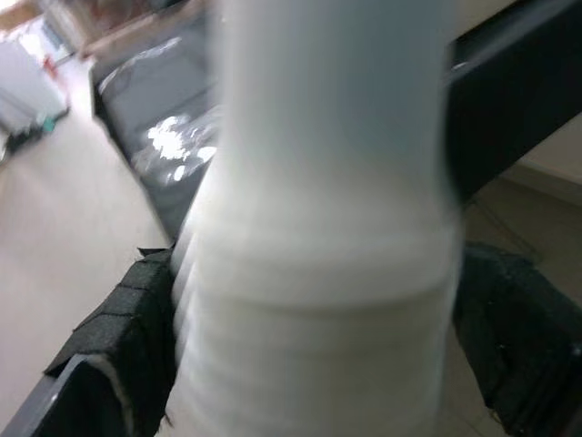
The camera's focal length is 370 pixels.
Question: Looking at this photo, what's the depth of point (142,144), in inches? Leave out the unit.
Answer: 15.3

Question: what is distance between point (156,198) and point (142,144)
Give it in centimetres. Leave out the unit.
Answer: 11.6

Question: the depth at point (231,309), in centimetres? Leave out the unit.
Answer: 6.6

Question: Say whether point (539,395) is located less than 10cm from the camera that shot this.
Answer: yes

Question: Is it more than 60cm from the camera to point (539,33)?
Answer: no

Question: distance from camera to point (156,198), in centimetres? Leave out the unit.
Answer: 30.3

